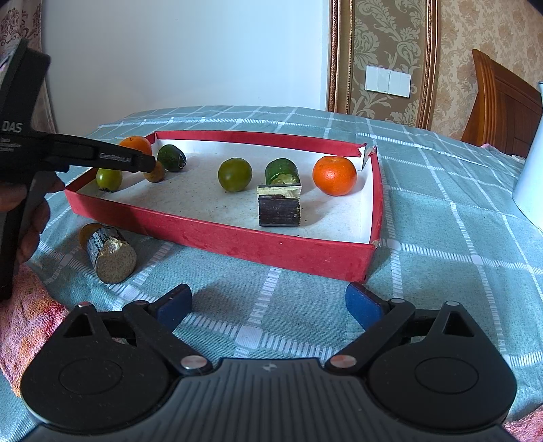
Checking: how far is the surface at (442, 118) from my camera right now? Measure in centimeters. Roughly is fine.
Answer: 79 cm
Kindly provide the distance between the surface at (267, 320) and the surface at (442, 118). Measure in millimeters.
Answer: 1083 mm
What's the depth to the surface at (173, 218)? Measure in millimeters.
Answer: 172 mm
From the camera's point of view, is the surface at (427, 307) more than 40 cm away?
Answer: no
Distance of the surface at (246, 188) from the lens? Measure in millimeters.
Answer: 265 mm
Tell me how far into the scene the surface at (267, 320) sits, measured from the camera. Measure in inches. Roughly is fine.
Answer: 6 in
